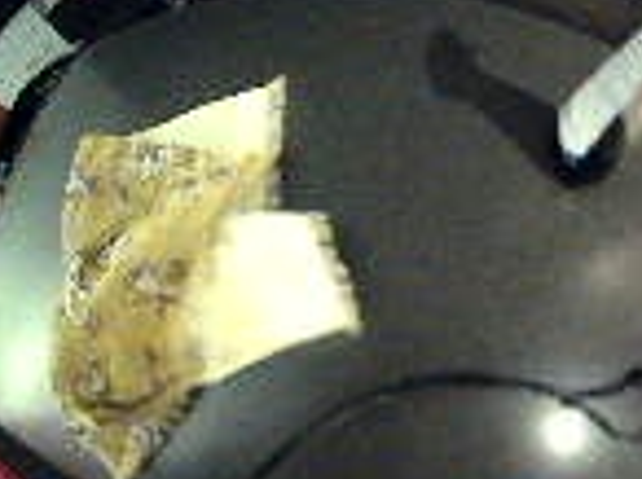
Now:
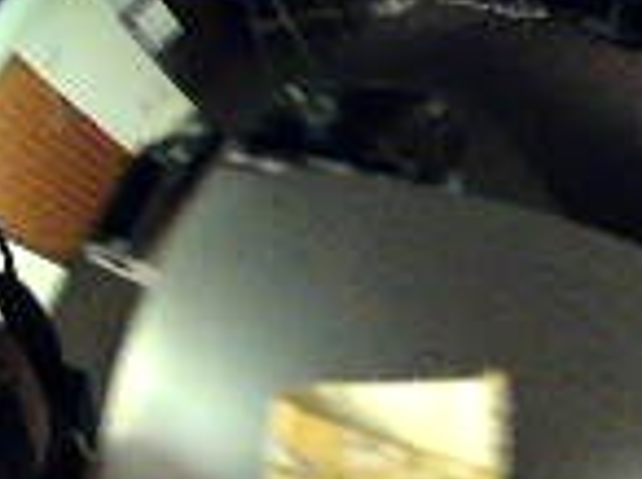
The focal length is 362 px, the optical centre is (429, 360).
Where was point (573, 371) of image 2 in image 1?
[402, 79]
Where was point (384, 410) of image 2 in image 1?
[210, 140]
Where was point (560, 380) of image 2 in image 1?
[388, 87]
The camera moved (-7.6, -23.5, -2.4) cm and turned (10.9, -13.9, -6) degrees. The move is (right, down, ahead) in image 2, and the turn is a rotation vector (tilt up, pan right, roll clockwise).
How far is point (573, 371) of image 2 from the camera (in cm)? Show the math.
In image 1: (402, 79)
Lens distortion: too large to triangulate
Depth ≈ 36.1 cm
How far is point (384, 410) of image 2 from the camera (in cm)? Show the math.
In image 1: (210, 140)
Lens distortion: too large to triangulate
Depth ≈ 38.0 cm
